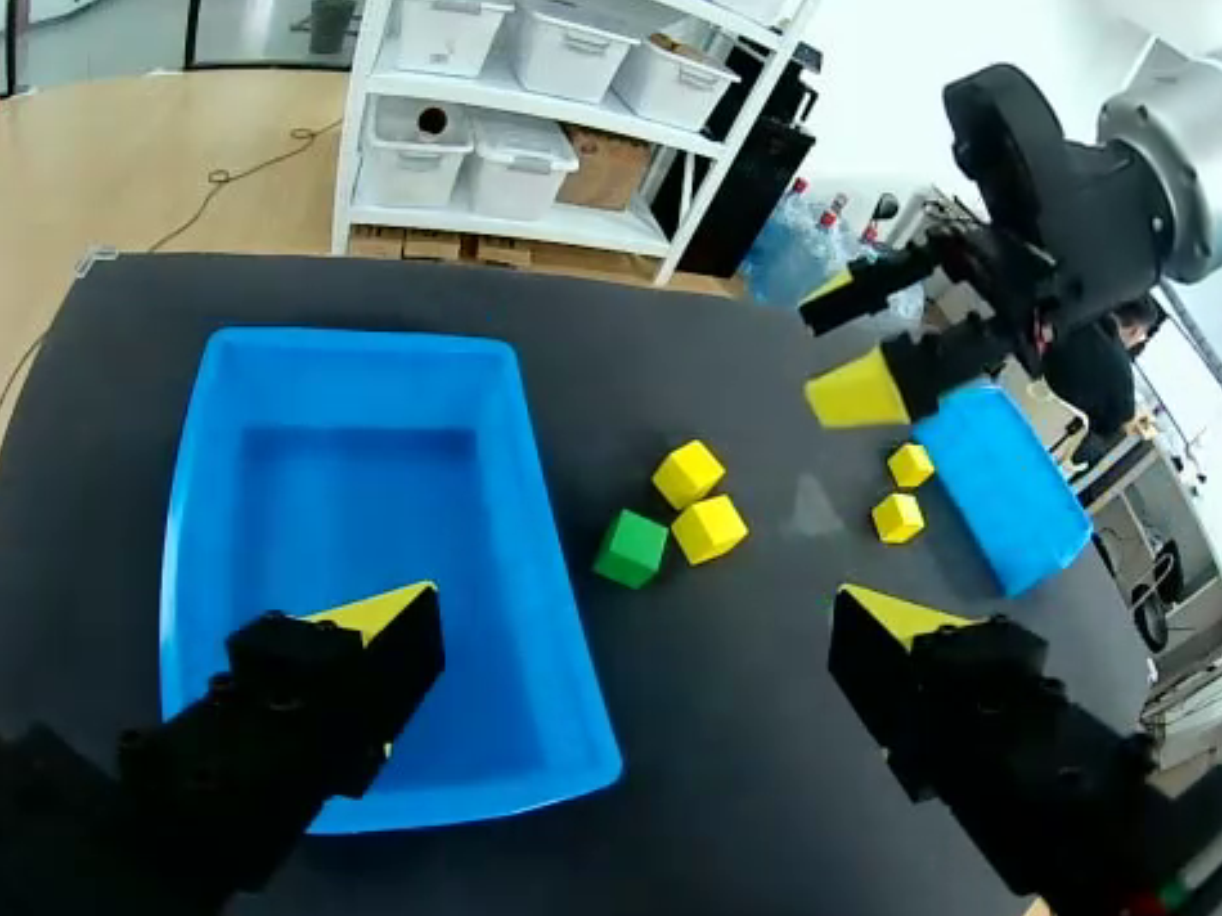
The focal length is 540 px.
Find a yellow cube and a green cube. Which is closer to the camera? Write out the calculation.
Yellow cube: pixel (708, 526), depth ≈ 31.8 cm
Green cube: pixel (629, 557), depth ≈ 28.5 cm
Compare the depths: 28.5 < 31.8
Closer to the camera: green cube
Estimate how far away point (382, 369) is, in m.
0.268
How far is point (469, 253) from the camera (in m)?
1.575
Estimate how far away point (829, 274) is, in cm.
177.7
